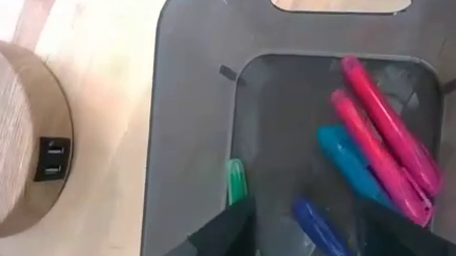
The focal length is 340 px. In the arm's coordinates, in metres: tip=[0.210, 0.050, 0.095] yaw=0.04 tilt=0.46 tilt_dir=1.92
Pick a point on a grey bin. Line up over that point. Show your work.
Grey bin: at (184, 121)
Going straight down, the gripper lands at: (323, 201)
Error right in the picture ≈ -0.060 m
Error up in the picture ≈ 0.039 m
Picture right, in the arm's axes = (cos(yaw), sin(yaw)) = (cos(0.04), sin(0.04)) = (0.999, 0.040)
Picture up, in the arm's axes = (-sin(yaw), cos(yaw)) = (-0.040, 0.999)
Move = error right · picture right + error up · picture up = -0.060 · (0.999, 0.040) + 0.039 · (-0.040, 0.999) = (-0.061, 0.037) m
New position = tip + move = (0.210, 0.050) + (-0.061, 0.037) = (0.149, 0.087) m
Distance to move = √((-0.061)² + 0.037²) = 0.071 m
Already lined up (within 0.02 m)? 0.071 ≥ 0.02, so no
